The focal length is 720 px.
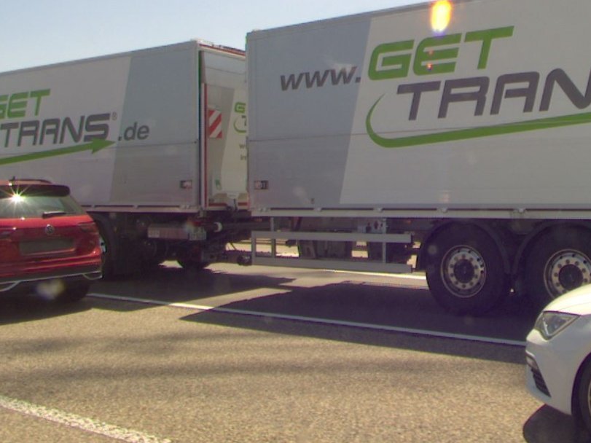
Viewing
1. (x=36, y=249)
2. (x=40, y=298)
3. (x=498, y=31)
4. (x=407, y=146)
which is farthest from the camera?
(x=40, y=298)

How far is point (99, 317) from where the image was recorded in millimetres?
9059

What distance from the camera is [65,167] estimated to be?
1310 centimetres

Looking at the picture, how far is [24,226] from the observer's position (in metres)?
9.04

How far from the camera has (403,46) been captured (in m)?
8.59

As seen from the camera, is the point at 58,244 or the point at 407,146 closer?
the point at 407,146

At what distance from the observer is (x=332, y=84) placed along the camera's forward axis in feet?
29.4

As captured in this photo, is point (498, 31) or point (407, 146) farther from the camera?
point (407, 146)

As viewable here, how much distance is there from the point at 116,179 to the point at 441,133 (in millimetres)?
6059

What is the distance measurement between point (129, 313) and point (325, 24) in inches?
168

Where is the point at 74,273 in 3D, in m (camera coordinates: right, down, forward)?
(-2.66, 0.60, 9.40)

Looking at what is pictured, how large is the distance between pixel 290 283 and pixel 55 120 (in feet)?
16.9

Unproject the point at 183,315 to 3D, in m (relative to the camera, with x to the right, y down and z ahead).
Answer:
(-1.32, 1.08, 9.11)

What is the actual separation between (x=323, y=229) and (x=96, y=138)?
463 cm

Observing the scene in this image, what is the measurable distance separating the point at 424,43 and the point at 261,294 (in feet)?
14.2

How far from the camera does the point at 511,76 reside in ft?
25.1

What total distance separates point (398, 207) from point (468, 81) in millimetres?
1706

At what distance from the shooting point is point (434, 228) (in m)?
8.95

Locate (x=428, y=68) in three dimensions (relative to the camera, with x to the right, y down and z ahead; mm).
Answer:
(1588, -1758, 8349)

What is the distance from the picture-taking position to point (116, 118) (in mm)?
12187

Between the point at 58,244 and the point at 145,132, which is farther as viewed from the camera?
the point at 145,132

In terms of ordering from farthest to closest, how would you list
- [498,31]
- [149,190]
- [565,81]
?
[149,190] > [498,31] > [565,81]

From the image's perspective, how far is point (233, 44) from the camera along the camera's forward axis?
10434 millimetres
